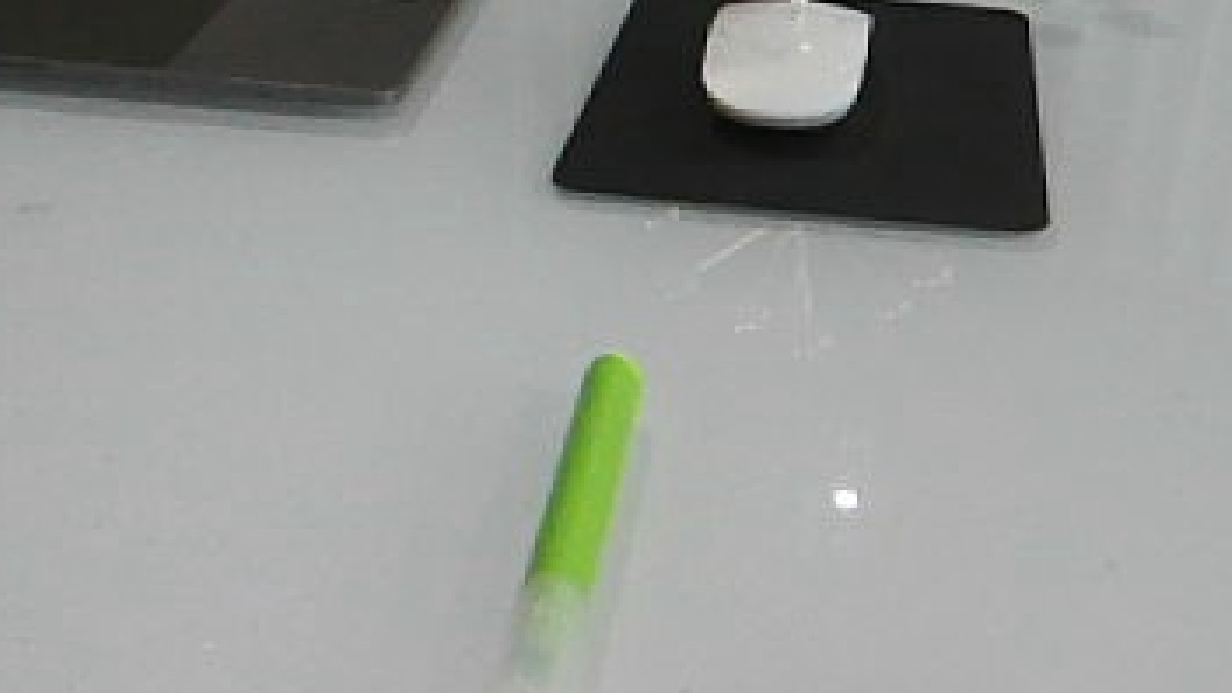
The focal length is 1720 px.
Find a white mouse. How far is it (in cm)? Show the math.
Pixel: (785, 64)
Opposite edges: (704, 50), (861, 70)
Size in pixels = sqrt((861 - 704)**2 + (70 - 50)**2) = 158 px
Real size ~ 5.6 cm
Distance = focal length * real size / size in pixels = 1720 * 5.6 / 158 = 61.0 cm
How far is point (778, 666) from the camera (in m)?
0.374
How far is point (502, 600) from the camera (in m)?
0.390
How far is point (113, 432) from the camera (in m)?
0.441
